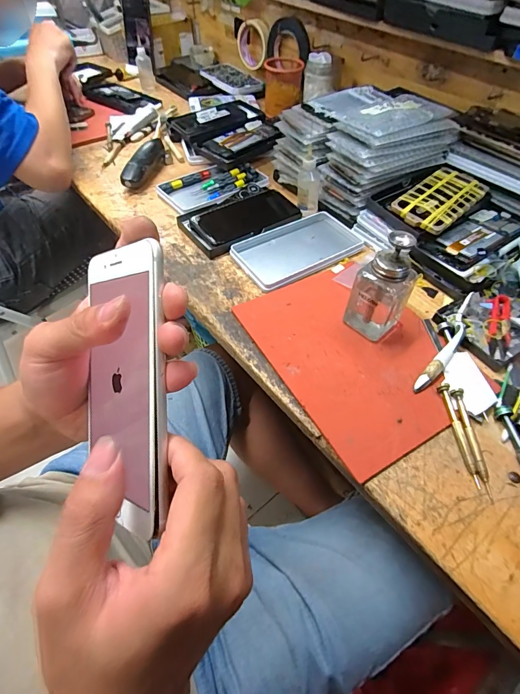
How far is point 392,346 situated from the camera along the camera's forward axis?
1.405 ft

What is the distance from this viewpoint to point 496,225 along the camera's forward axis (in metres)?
0.52

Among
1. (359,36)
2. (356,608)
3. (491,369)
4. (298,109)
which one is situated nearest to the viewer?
(356,608)

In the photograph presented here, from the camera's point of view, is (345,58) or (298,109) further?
(345,58)

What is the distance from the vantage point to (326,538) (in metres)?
0.42

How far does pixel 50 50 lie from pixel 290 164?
1.662ft

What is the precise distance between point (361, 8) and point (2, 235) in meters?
0.77

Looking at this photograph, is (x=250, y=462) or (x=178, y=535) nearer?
(x=178, y=535)

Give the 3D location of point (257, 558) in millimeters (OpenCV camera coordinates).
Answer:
(-3, 250, 429)

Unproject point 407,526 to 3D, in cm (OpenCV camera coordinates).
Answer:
(12.7, 15.5, 31.4)

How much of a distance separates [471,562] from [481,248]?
1.246ft

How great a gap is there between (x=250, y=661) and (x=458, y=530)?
9.11 inches

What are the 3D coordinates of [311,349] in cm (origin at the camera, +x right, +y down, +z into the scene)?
(6.0, 0.3, 42.3)

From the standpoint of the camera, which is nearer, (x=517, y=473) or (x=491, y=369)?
(x=517, y=473)

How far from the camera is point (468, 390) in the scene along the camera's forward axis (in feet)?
1.26

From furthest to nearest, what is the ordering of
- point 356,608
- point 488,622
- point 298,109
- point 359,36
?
point 359,36 → point 298,109 → point 356,608 → point 488,622

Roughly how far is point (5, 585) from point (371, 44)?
3.023ft

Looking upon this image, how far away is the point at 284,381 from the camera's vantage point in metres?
0.40

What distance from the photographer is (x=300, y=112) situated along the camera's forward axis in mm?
562

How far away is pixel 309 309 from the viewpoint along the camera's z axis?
0.47 m

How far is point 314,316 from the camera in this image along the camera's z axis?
18.00 inches

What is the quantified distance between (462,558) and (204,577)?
25.5cm

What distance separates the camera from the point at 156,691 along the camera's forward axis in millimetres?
155
